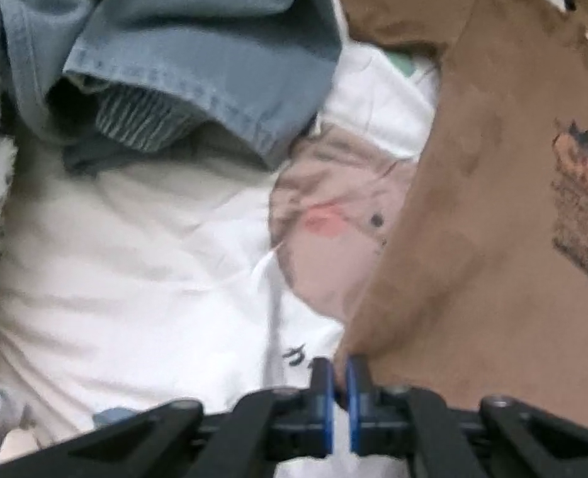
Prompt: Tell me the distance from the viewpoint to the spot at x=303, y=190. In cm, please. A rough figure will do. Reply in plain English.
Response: Roughly 37cm from the viewpoint.

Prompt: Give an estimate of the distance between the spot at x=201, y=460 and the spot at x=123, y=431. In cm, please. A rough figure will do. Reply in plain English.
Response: Close to 2cm.

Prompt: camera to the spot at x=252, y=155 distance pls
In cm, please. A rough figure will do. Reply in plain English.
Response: 36cm, roughly.

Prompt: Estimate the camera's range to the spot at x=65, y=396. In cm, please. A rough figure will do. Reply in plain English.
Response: Maybe 27cm.

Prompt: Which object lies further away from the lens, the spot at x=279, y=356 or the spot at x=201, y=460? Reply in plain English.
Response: The spot at x=279, y=356 is further.

